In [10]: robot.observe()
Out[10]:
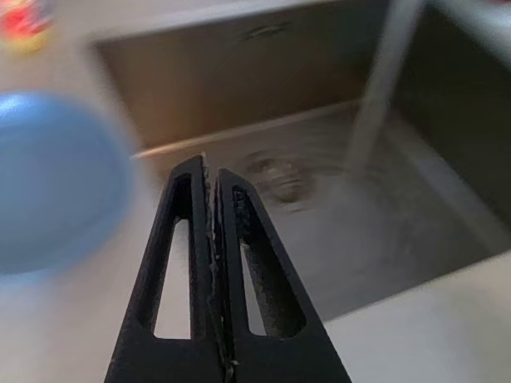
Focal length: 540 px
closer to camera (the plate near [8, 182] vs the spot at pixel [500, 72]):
plate near [8, 182]
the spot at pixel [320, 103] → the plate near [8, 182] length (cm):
58.6
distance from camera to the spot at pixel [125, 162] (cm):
48.0
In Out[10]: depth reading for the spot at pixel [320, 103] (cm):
93.0
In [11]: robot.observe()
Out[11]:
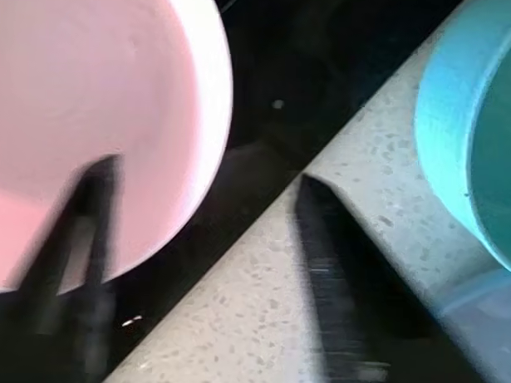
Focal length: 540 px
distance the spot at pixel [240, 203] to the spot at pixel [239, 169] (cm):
1.4
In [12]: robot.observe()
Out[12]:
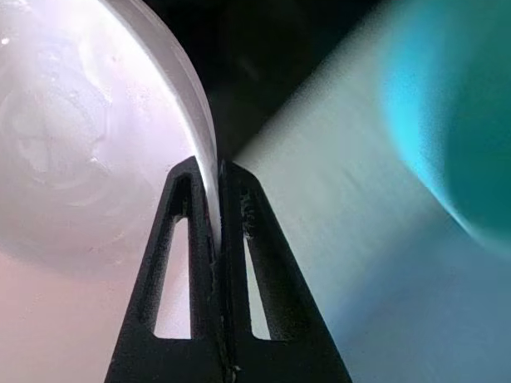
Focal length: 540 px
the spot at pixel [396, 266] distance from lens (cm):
26.8
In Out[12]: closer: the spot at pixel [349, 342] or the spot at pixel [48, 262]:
spot at pixel [48, 262]
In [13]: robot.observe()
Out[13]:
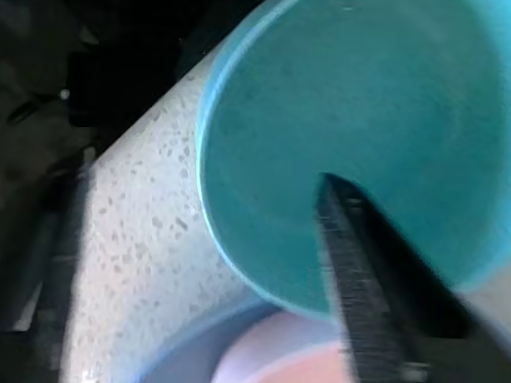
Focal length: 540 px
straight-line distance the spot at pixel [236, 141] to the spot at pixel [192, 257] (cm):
6.0
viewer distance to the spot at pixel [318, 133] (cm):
21.6
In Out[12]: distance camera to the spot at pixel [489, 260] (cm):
28.8
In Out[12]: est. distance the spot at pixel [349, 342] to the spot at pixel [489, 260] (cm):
7.9
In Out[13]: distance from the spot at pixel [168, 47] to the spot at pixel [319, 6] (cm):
5.5
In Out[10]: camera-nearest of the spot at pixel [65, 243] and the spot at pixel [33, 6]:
spot at pixel [65, 243]
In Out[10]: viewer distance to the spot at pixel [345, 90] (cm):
93.7
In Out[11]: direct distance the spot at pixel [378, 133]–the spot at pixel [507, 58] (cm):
5.1
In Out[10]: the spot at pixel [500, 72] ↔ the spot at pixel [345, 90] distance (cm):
23.6
